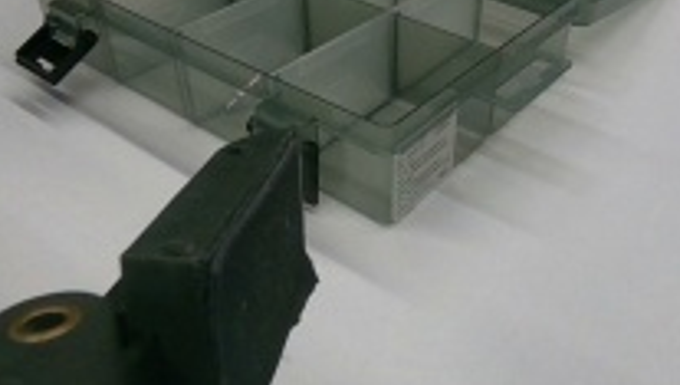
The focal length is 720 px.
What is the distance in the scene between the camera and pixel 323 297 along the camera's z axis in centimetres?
21.9

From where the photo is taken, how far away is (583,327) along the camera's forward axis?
0.668ft

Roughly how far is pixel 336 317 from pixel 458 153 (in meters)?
0.079

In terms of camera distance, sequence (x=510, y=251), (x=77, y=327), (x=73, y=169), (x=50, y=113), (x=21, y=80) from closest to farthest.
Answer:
(x=77, y=327), (x=510, y=251), (x=73, y=169), (x=50, y=113), (x=21, y=80)

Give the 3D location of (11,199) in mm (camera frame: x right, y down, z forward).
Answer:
(-109, 1, 263)

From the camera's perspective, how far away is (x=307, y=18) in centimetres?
30.1

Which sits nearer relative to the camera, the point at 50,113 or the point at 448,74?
the point at 448,74

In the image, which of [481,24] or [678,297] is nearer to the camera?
[678,297]

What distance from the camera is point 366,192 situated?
0.237 metres

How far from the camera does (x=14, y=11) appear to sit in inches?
14.92

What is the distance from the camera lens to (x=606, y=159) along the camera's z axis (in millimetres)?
264

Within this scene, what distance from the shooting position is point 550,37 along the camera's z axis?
0.884ft

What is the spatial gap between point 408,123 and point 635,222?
0.290 ft

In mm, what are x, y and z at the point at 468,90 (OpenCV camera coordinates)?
(43, -34, 235)

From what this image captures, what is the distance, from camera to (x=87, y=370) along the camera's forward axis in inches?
2.46

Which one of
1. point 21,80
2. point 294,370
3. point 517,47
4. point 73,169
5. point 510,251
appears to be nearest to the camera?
point 294,370

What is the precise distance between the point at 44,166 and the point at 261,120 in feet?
0.291

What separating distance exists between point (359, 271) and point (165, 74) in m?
0.113

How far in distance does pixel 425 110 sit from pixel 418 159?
0.68 inches

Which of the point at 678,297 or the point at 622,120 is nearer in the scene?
the point at 678,297

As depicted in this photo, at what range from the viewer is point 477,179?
0.259 meters

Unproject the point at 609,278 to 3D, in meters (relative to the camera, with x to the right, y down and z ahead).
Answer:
(0.085, 0.027, 0.218)

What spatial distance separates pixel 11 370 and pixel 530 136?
0.787 feet
